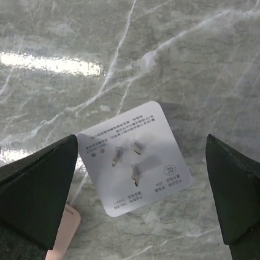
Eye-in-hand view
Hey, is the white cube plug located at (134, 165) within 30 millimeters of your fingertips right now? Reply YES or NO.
YES.

